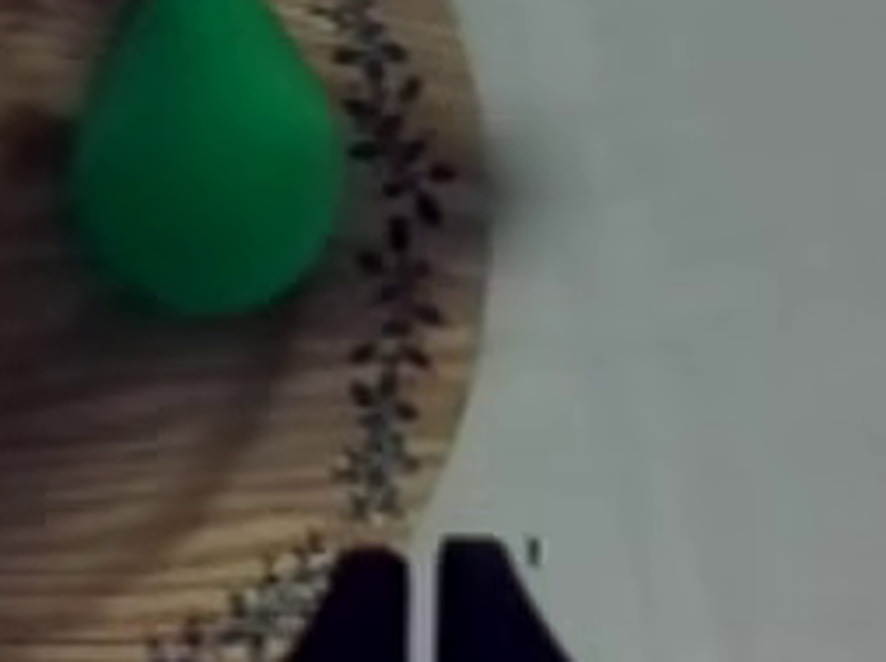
What's the minimum gripper opening that fits around the green pear-shaped toy fruit near [211, 152]?
About 2.3 inches.
How far does the camera sit from the green pear-shaped toy fruit near [211, 152]?
About 11.0 inches.
